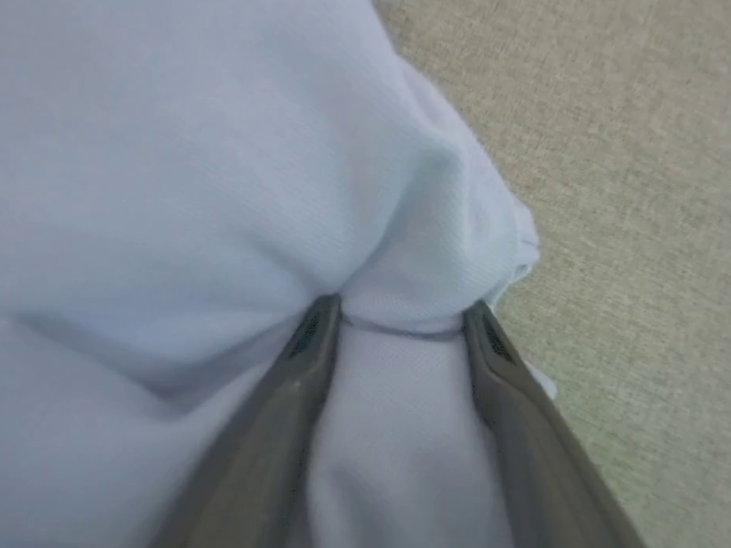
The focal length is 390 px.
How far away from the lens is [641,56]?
103 millimetres

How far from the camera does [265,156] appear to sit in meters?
0.081

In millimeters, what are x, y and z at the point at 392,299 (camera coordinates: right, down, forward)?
(7, 6, 91)

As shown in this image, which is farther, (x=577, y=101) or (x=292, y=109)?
(x=577, y=101)

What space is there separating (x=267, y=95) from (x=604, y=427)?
0.358ft

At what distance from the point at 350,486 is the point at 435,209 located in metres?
0.059

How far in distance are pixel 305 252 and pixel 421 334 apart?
3.4 cm

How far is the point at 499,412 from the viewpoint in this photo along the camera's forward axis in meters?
0.075

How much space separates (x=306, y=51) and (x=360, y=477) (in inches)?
3.36

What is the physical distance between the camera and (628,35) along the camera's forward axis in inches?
4.10

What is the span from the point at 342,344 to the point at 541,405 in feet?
0.149

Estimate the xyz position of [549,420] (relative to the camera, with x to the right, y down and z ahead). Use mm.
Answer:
(34, 27, 69)

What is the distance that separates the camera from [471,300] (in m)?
0.090

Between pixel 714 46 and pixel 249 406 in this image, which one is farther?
pixel 714 46

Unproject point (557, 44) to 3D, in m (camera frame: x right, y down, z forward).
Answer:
(0.054, -0.064, 0.103)

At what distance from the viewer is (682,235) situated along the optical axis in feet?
0.316

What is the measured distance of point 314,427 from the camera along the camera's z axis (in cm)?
8.2

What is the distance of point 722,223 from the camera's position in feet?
0.318

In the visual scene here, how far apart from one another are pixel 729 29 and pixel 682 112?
37mm

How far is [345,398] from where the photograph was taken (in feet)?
0.278

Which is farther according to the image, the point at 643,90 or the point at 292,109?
the point at 643,90
